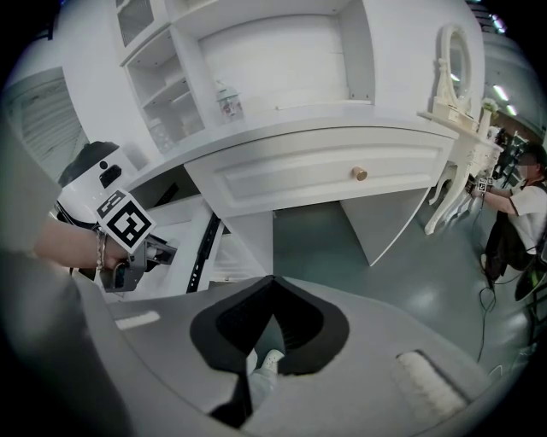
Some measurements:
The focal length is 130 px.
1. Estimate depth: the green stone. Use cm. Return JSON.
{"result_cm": null}
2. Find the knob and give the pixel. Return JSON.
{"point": [360, 173]}
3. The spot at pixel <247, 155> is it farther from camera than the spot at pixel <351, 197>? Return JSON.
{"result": false}
